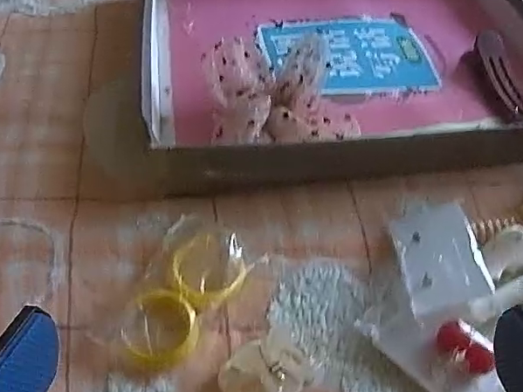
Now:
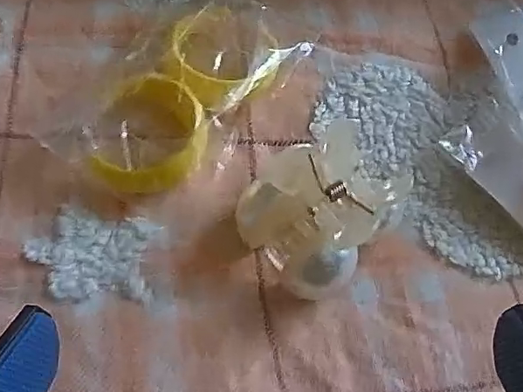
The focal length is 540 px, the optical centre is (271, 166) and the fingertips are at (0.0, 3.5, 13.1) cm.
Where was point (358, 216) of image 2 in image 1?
[290, 382]
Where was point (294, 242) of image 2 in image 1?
out of view
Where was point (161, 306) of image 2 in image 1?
out of view
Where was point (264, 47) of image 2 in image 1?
[235, 266]
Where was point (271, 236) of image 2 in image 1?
[241, 391]
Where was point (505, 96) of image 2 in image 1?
[405, 286]
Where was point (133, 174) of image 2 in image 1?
[153, 358]
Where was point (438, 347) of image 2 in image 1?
out of view
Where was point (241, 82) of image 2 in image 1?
[219, 293]
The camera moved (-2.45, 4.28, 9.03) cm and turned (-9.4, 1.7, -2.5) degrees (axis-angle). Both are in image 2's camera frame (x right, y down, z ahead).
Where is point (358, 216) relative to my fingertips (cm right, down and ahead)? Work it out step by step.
Match in image 1: (290, 382)
Lens distortion: significant, but it mostly cancels in the depth
Without the rotation = (290, 382) rotated by (9.4, -1.7, 2.5) degrees = (266, 285)
Shift in x = 266 - 358 = -92 px
Pixels from centre = 266 - 271 = -5 px
Depth = (focal length · move right - pixels from centre · move ahead) / shift = (540 · (-2.45) - (-5) · 9.03) / (-92) = (-1323 - (-45.15)) / (-92) = -1277.85 / (-92) = 13.9 cm
Right of the camera = (x - centre x) · depth / focal length = (358 - 271) · 13.9 / 540 = 2.2 cm
Down from the camera = (y - centre y) · depth / focal length = (216 - 166) · 13.9 / 540 = 1.3 cm
From the fingertips = (right, down, depth) - fingertips = (2.2, 1.3, 13.9) - (0.0, 3.5, 13.1) = (2.2, -2.2, 0.8) cm
Between the fingers? no
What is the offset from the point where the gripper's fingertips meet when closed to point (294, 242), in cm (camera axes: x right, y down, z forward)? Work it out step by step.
Match in image 1: out of view, so can't triangulate
Depth by eye ≈ 14.1 cm
Right of the camera = (x - centre x) · depth / focal length = (294 - 271) · 14.1 / 540 = 0.6 cm
Down from the camera = (y - centre y) · depth / focal length = (242 - 166) · 14.1 / 540 = 2.0 cm
From the fingertips = (right, down, depth) - fingertips = (0.6, 2.0, 14.1) - (0.0, 3.5, 13.1) = (0.6, -1.5, 1.0) cm
Between the fingers? maybe
